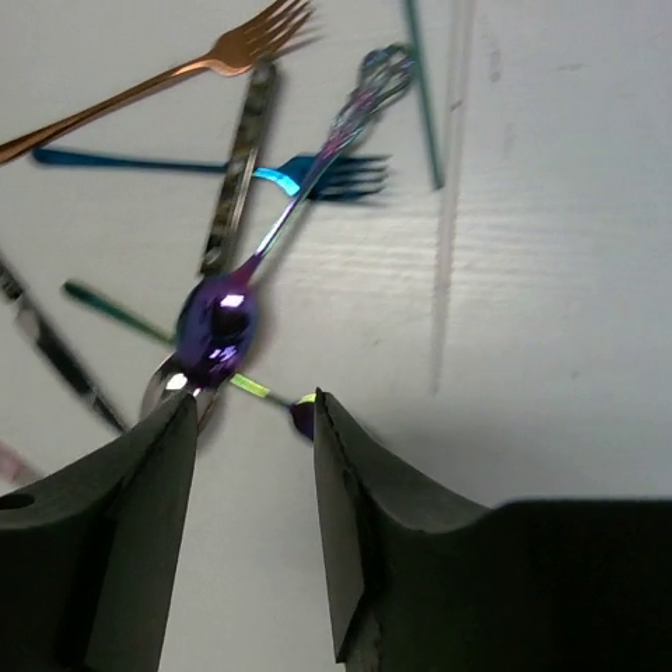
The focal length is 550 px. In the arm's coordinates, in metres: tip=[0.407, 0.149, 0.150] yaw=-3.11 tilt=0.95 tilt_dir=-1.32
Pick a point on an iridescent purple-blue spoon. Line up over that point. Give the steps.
Iridescent purple-blue spoon: pixel (219, 314)
Where the gripper would land: (342, 384)
Error right in the image ≈ -0.058 m
Error up in the image ≈ 0.035 m
Image right, in the arm's axes = (cos(yaw), sin(yaw)) = (cos(-3.11), sin(-3.11)) = (-1.000, -0.032)
Image up, in the arm's axes = (-sin(yaw), cos(yaw)) = (0.032, -1.000)
Move = error right · image right + error up · image up = -0.058 · (-1.000, -0.032) + 0.035 · (0.032, -1.000) = (0.059, -0.033) m
New position = tip + move = (0.407, 0.149) + (0.059, -0.033) = (0.466, 0.116) m
Distance to move = √(0.059² + (-0.033)²) = 0.068 m
Lined up already (within 0.02 m)? 0.068 ≥ 0.02, so no
